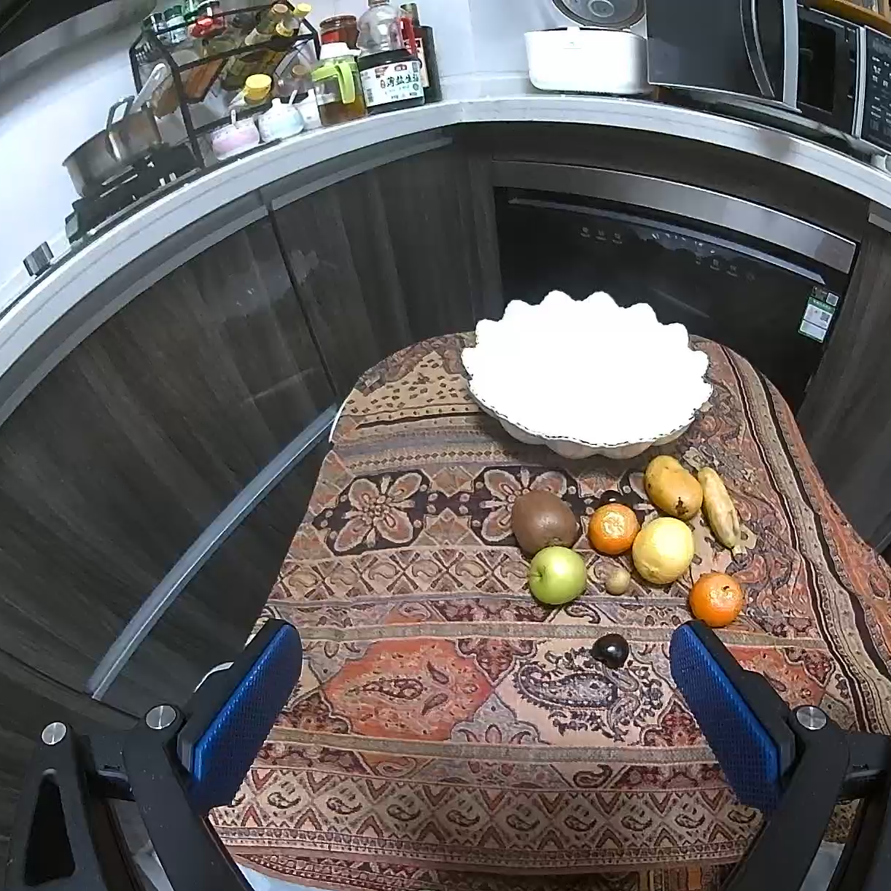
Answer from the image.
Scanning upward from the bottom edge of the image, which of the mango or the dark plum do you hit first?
The dark plum.
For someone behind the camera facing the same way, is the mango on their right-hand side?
Yes.
